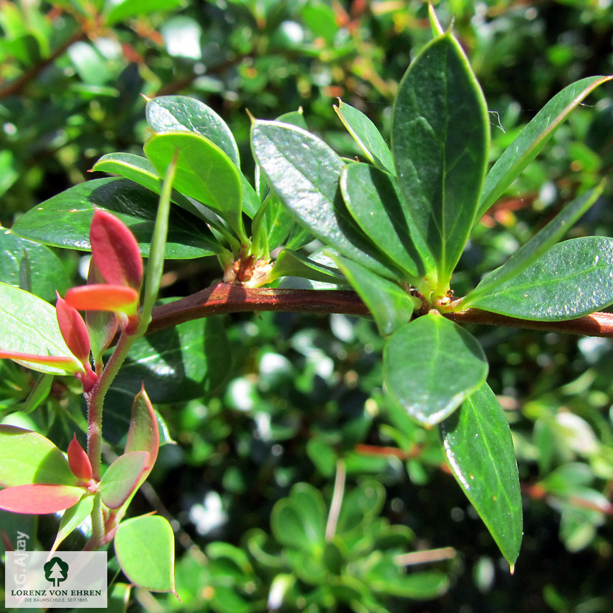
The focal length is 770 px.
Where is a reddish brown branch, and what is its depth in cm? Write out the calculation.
Location: (254, 303)
Edge pixels: (154, 309), (358, 298)
Span in pixels = sqrt((358 - 154)^2 + (309 - 298)^2) = 204 px
True span ≈ 2.2 cm
Depth = focal length * true span / span in pixels = 770 * 2.2 / 204 = 8.3 cm
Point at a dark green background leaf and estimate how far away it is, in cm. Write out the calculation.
Location: (119, 202)
Edge pixels: (25, 213), (209, 233)
Span in pixels = sqrt((209 - 25)^2 + (233 - 213)^2) = 185 px
True span ≈ 2.0 cm
Depth = focal length * true span / span in pixels = 770 * 2.0 / 185 = 8.3 cm
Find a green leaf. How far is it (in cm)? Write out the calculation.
Location: (441, 147)
Edge pixels: (438, 37), (443, 289)
Span in pixels = sqrt((443 - 438)^2 + (289 - 37)^2) = 252 px
True span ≈ 2.4 cm
Depth = focal length * true span / span in pixels = 770 * 2.4 / 252 = 7.3 cm
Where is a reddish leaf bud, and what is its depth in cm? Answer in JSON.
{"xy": [115, 251], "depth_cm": 6.8}
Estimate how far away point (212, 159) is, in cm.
7.6
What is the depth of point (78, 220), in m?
0.08
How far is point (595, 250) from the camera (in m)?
0.08
